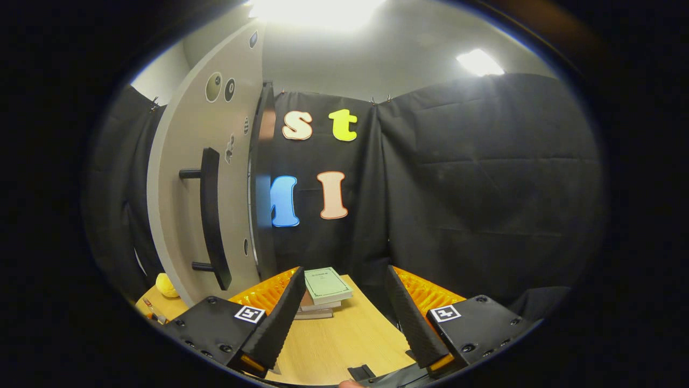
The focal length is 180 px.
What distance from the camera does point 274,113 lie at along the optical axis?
1.809 ft

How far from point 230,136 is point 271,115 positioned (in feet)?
1.195

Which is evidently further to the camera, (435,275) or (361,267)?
(361,267)

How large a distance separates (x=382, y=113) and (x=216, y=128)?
106.4 cm

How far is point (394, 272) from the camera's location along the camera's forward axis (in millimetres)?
126

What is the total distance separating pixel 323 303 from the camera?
1.652 feet

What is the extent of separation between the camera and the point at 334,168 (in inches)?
37.04

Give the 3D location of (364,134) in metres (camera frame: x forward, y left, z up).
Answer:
(1.026, -0.119, 0.460)

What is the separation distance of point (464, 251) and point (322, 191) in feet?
2.516

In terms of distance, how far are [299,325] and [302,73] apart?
5.301 ft

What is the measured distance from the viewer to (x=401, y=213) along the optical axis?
0.840m

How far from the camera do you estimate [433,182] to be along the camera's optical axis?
716 mm

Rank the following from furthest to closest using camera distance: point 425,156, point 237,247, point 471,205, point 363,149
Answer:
point 363,149 → point 425,156 → point 471,205 → point 237,247

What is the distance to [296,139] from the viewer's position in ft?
2.838

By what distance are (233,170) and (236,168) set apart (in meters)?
0.013

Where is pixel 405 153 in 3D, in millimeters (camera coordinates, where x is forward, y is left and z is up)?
(847, -315, 269)

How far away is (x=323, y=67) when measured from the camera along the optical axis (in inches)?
38.11

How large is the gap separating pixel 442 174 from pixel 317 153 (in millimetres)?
652

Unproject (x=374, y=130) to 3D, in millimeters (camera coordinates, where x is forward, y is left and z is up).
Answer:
(1020, -186, 496)

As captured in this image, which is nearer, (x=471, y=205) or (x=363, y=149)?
(x=471, y=205)

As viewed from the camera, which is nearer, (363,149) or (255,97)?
(255,97)

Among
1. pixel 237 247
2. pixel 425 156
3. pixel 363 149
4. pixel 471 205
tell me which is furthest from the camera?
pixel 363 149

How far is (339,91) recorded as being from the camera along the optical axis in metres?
1.008
